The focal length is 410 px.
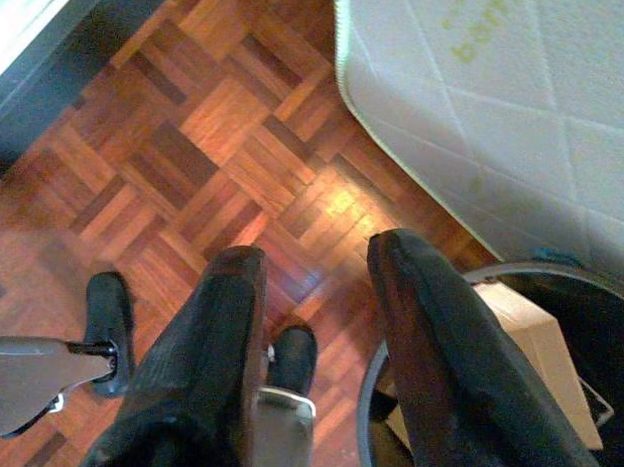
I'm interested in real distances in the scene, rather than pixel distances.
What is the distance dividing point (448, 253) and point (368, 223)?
131 mm

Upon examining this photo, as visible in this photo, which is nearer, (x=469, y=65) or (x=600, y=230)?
(x=469, y=65)

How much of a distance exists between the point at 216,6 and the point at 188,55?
95mm

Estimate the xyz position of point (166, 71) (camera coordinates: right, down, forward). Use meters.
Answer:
(-0.242, -0.269, 0.679)

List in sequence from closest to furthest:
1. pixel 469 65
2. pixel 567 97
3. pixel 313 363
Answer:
pixel 567 97 < pixel 469 65 < pixel 313 363

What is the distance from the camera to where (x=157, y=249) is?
26.49 inches

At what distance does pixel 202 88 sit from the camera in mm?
674

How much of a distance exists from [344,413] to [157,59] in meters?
0.651

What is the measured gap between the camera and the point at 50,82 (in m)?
0.631

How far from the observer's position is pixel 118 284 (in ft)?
2.170

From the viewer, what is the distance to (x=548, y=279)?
34.7cm

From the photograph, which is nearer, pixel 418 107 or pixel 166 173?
pixel 418 107

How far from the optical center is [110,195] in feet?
2.230

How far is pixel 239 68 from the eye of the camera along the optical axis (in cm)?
67.0

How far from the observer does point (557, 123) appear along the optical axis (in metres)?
0.270

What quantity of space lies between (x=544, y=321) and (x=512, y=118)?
0.740ft

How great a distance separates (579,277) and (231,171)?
50.4 cm

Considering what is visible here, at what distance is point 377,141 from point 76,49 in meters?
0.482

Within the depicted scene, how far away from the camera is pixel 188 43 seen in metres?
0.677

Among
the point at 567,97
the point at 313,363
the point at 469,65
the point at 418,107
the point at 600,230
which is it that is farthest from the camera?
the point at 313,363

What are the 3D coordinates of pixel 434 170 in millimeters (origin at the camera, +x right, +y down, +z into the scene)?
(161, -82, 534)

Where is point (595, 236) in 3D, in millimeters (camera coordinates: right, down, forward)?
(242, 2, 347)

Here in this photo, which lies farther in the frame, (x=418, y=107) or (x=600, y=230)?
(x=418, y=107)
